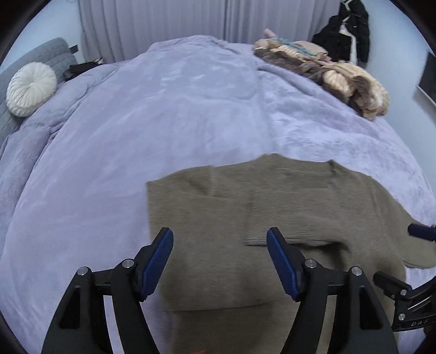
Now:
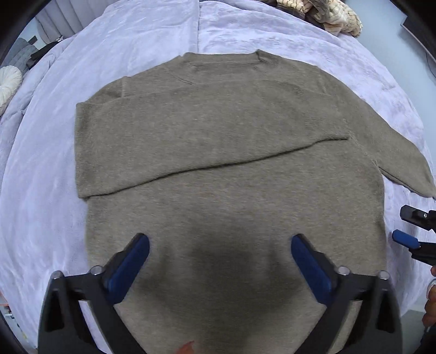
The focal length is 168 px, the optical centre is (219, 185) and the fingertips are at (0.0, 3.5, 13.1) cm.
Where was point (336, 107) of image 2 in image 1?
[381, 215]
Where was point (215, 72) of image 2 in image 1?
[301, 184]
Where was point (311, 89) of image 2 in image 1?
[367, 203]
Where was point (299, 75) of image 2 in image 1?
[360, 189]
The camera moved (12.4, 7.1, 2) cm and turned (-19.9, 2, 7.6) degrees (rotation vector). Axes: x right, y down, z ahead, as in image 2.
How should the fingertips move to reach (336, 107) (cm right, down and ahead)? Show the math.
Match in image 1: (381, 215)
Lens distortion: too large to triangulate
Depth: about 20.2 cm
Right of the camera: about 19.2 cm
Down from the camera: about -12.7 cm
From the fingertips = (right, down, depth) - fingertips = (19.2, -12.7, 20.2) - (0.0, 3.5, 13.1) = (19.2, -16.2, 7.1) cm
Between the fingers? no
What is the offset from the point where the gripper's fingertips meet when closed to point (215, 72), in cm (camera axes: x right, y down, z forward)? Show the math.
Match in image 1: (301, 184)
Lens distortion: too large to triangulate
Depth: about 21.4 cm
Right of the camera: about -0.6 cm
Down from the camera: about -17.4 cm
From the fingertips = (right, down, depth) - fingertips = (-0.6, -17.4, 21.4) - (0.0, 3.5, 13.1) = (-0.6, -20.9, 8.3) cm
Between the fingers? no
